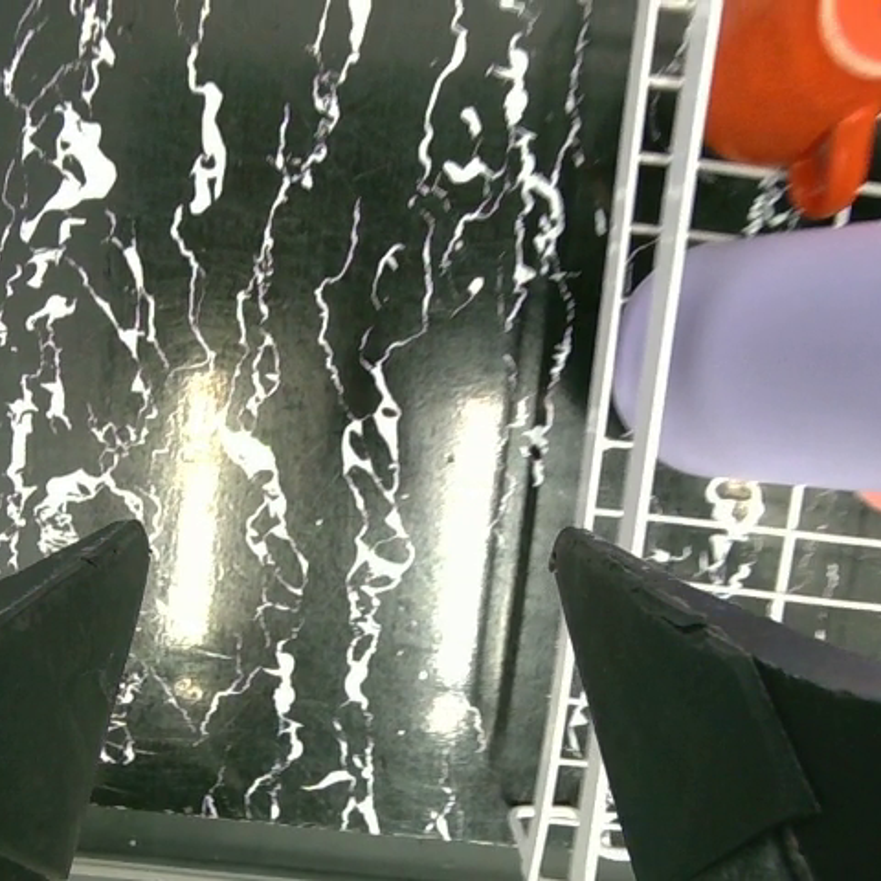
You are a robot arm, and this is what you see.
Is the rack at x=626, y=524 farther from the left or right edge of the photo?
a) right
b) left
b
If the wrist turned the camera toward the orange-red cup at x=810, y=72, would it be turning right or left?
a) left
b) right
b
